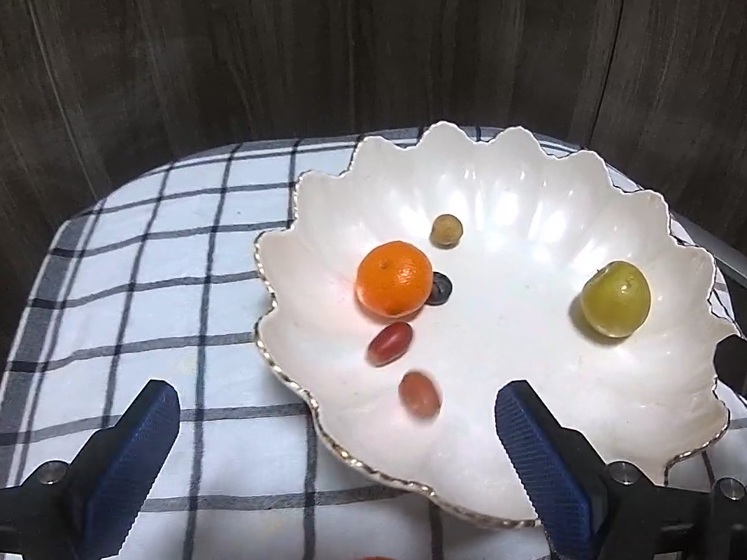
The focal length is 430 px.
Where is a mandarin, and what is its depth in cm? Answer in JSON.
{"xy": [394, 275], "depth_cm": 24.4}
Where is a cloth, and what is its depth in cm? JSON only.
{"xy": [145, 288], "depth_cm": 29.2}
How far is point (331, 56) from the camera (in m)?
0.596
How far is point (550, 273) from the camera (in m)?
0.281
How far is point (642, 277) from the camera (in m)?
0.216
